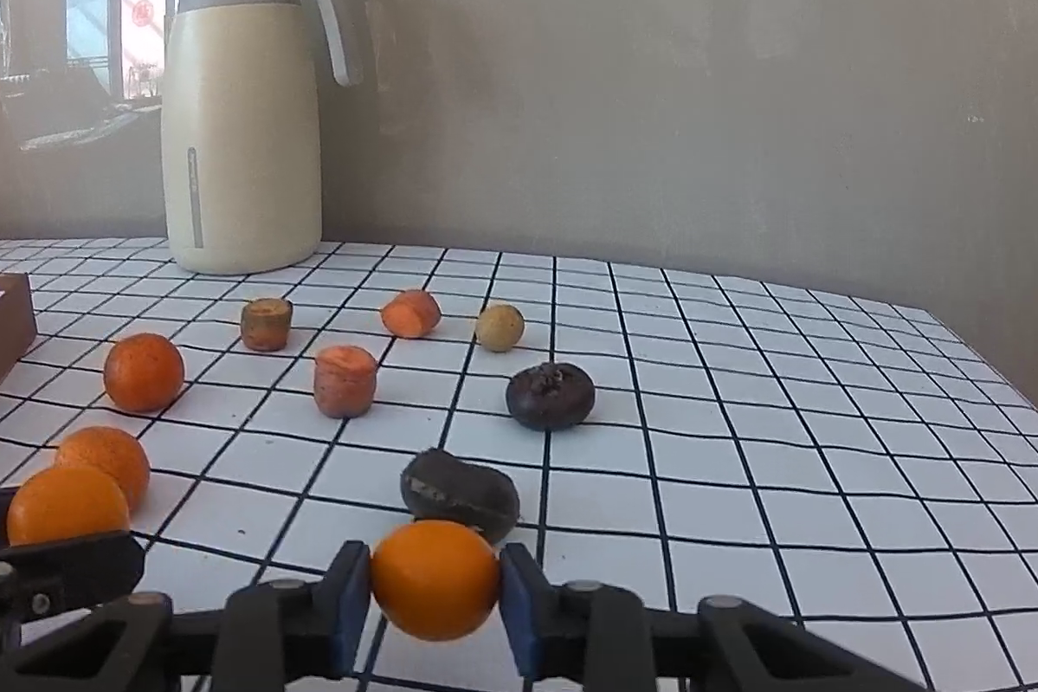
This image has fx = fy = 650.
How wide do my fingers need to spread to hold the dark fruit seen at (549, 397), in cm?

4.2 centimeters

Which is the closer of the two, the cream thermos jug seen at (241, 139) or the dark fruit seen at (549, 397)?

The dark fruit

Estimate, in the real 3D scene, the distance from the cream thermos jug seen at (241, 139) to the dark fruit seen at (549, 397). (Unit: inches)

12.4 inches

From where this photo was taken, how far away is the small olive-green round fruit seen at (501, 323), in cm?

36.3 centimeters

